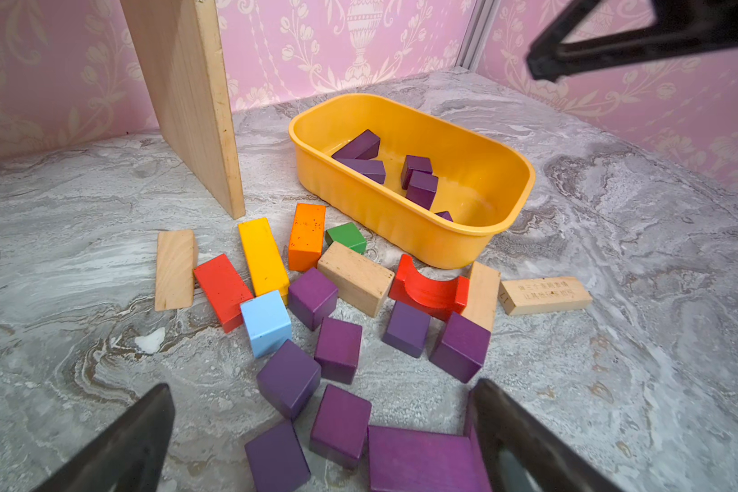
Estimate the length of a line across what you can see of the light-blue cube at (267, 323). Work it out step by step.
Actual span ≈ 3.0 cm
Opposite edges: (247, 330), (289, 316)
Apparent span = √((289 − 247)² + (330 − 316)²) = 44 px
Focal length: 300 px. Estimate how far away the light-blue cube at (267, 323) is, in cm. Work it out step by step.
Distance from the camera = focal length × actual span / apparent span = 300 × 3.0 / 44 = 20.5 cm
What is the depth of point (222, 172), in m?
0.29
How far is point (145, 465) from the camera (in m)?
0.08
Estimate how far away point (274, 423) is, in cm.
20.0
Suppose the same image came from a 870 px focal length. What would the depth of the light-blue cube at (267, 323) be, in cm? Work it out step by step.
Distance from the camera = focal length × actual span / apparent span = 870 × 3.0 / 44 = 59.3 cm
